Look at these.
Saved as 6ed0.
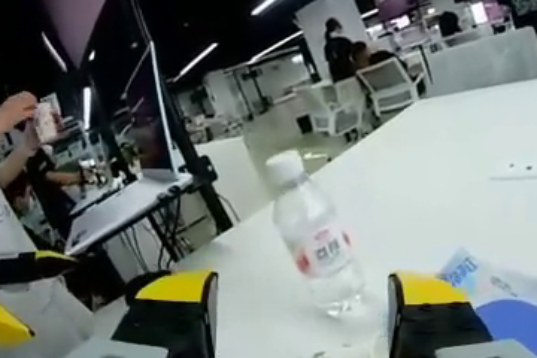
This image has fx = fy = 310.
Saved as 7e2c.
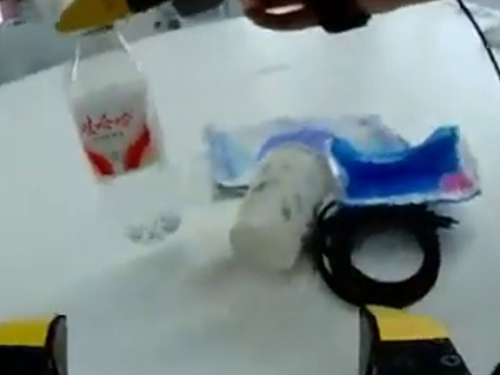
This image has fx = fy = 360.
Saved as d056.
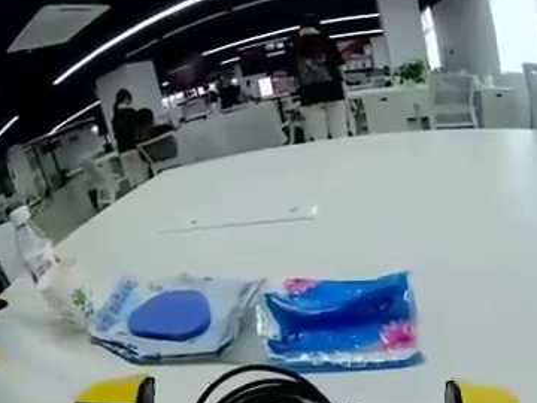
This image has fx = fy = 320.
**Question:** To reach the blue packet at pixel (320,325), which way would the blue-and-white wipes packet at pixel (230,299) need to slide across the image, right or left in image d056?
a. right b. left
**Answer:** a

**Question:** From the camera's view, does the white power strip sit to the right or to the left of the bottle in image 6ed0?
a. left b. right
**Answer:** b

